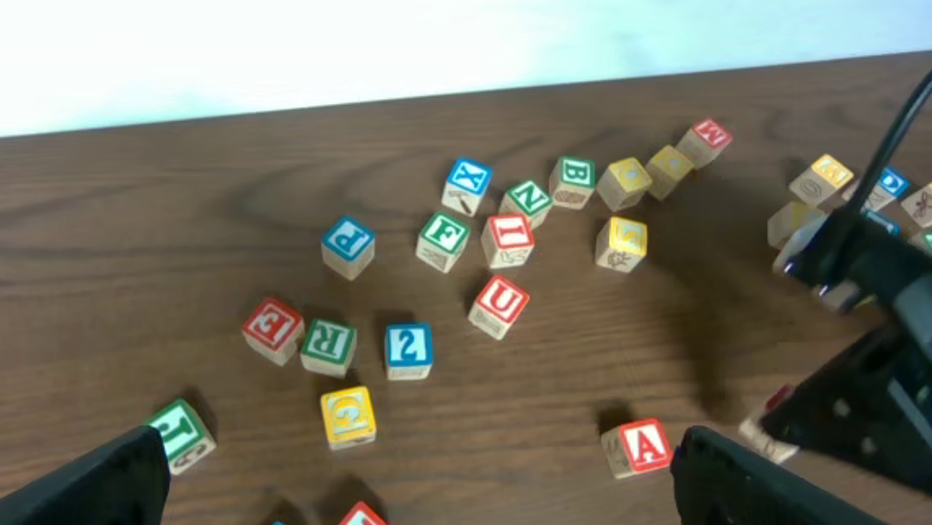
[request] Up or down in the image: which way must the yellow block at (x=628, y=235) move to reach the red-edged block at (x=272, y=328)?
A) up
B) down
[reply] B
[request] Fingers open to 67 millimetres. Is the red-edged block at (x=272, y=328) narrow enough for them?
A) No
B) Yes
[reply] B
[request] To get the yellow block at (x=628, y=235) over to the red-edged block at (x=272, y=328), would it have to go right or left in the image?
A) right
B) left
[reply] B
